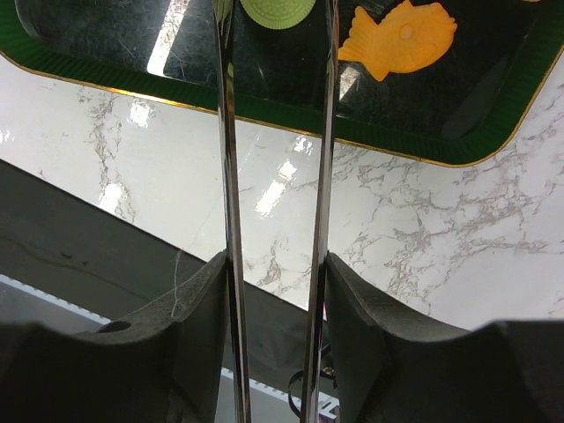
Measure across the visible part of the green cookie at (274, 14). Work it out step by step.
Actual span ≈ 3.3 cm
Edge pixels: (248, 14), (307, 14)
Apparent span = 307 − 248 = 59 px
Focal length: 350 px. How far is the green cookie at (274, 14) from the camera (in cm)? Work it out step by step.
Distance from the camera = focal length × actual span ÷ apparent span = 350 × 3.3 ÷ 59 = 19.6 cm
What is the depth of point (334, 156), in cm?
24.1
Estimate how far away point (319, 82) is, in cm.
21.2
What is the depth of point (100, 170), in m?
0.26
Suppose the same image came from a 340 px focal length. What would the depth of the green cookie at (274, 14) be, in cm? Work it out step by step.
Distance from the camera = focal length × actual span ÷ apparent span = 340 × 3.3 ÷ 59 = 19.0 cm
